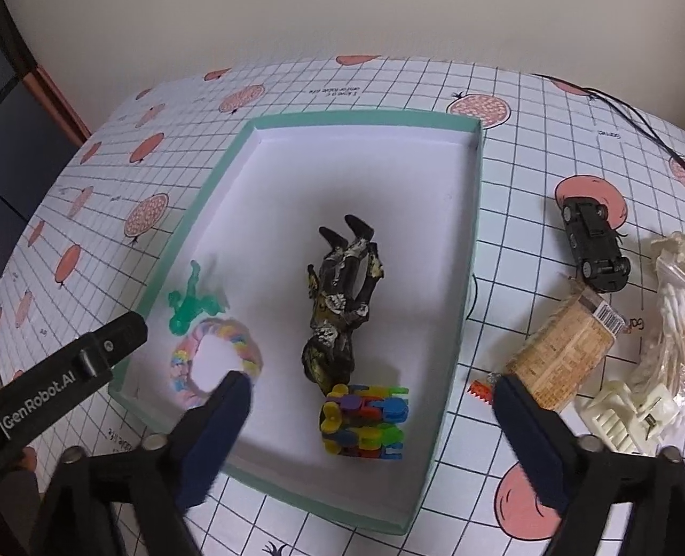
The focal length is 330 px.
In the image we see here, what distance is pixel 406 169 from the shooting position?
27.4 cm

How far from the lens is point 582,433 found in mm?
139

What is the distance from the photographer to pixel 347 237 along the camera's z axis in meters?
0.26

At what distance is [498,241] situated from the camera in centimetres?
21.7

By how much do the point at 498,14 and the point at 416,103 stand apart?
182mm

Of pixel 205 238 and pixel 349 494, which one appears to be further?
pixel 205 238

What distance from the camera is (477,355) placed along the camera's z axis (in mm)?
188

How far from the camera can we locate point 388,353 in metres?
0.21

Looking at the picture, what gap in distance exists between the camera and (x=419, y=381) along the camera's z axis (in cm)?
19.3

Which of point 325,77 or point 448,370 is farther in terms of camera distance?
point 325,77

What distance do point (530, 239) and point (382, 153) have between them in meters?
0.16

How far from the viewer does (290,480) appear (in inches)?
7.29

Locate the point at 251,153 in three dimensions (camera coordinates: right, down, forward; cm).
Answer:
(-10.7, -14.3, 35.0)

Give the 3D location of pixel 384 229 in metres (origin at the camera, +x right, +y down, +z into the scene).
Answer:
(0.033, -0.038, 0.253)

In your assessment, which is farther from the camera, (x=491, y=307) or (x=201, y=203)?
(x=201, y=203)

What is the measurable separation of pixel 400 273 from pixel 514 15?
0.37 metres

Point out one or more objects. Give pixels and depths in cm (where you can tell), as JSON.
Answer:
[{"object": "shallow green-rimmed box", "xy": [466, 247], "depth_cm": 22.0}, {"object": "cream clip", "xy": [624, 415], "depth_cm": 12.3}, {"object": "tan packet", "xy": [562, 359], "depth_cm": 14.5}, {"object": "black toy car", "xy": [595, 245], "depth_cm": 16.7}, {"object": "pastel braided ring", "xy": [213, 359]}]

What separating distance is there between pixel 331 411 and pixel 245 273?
150mm
